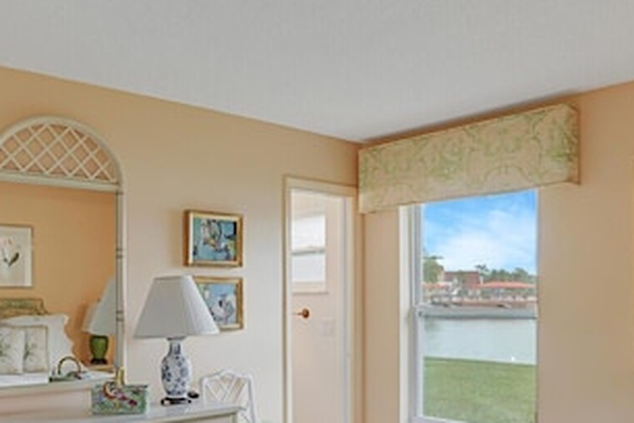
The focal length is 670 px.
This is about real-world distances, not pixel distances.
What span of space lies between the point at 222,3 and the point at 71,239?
1.42 meters

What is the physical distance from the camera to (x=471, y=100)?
3.91 m

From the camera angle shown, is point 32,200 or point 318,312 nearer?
point 32,200

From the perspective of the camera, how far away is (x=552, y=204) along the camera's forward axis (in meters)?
3.92

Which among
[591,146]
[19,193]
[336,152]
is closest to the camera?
[19,193]

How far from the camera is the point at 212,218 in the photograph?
12.6 ft

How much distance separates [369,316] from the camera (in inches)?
183

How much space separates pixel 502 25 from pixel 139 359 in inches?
91.1

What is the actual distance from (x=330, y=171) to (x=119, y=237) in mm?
1717

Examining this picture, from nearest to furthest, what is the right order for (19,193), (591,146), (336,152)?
(19,193) → (591,146) → (336,152)

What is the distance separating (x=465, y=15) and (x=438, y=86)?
2.87ft

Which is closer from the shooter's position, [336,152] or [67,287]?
[67,287]

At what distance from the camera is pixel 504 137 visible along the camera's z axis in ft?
13.1

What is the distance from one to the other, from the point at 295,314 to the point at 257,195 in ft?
4.01

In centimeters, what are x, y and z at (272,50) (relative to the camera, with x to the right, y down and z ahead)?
(-21, -70, 302)

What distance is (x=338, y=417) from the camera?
15.1 ft

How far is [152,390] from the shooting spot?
3430mm

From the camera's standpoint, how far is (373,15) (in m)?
2.71

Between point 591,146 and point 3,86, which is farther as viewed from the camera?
point 591,146

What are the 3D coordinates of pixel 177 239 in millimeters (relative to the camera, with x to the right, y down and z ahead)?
(-793, 158, 3674)

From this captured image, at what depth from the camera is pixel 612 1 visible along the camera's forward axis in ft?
8.90

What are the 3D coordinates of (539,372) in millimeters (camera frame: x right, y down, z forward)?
(1212, 904, 3856)

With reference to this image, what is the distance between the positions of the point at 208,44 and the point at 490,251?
2.27 m
